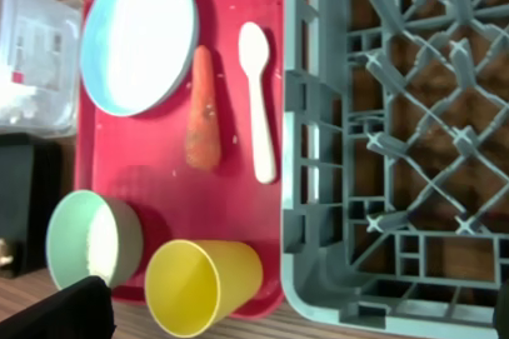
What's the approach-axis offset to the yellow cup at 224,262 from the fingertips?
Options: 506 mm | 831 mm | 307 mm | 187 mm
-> 187 mm
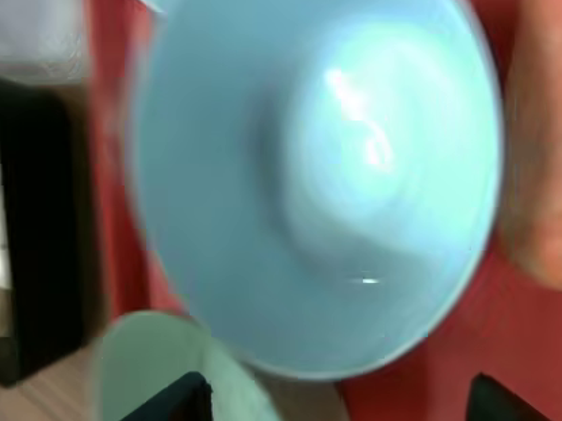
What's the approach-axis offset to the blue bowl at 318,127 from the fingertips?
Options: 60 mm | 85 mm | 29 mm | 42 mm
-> 85 mm
